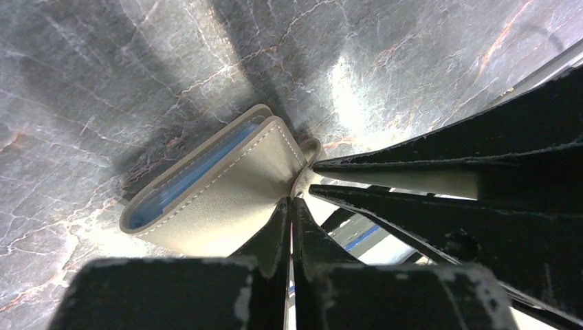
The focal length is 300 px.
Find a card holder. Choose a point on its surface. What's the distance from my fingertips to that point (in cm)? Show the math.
Where the fingertips would meet: pixel (292, 203), depth ~ 14.9 cm
Card holder: pixel (203, 207), depth ~ 12.0 cm
Ahead = object depth - fingertip depth = 12.0 - 14.9 = -2.9 cm
Right of the fingertips ~ -3.5 cm
Down from the fingertips ~ -0.2 cm
Straight-line distance = sqrt(ahead**2 + right**2 + down**2) = sqrt((-2.9)**2 + (-3.5)**2 + (-0.2)**2) = 4.5 cm
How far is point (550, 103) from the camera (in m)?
0.07
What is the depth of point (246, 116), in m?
0.12
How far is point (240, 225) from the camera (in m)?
0.14
